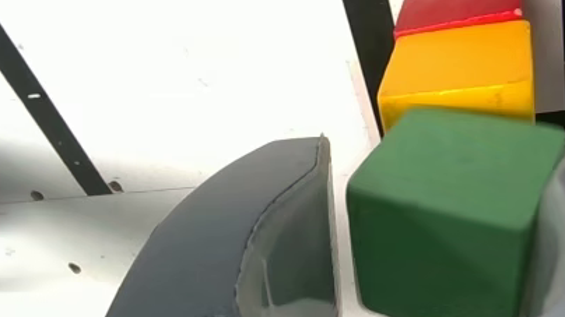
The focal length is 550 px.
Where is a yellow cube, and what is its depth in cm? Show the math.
Pixel: (476, 67)
Edge pixels: (382, 80), (531, 69)
Apparent span = sqrt((531 - 382)^2 + (80 - 69)^2) = 149 px
Actual span ≈ 4.1 cm
Distance from the camera = focal length * actual span / apparent span = 550 * 4.1 / 149 = 15.1 cm
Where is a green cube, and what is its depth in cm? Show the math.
Pixel: (445, 196)
Edge pixels: (346, 189), (531, 239)
Apparent span = sqrt((531 - 346)^2 + (239 - 189)^2) = 192 px
Actual span ≈ 3.9 cm
Distance from the camera = focal length * actual span / apparent span = 550 * 3.9 / 192 = 11.2 cm
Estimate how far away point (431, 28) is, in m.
0.174
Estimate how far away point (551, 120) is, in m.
0.225
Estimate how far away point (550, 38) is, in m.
0.204
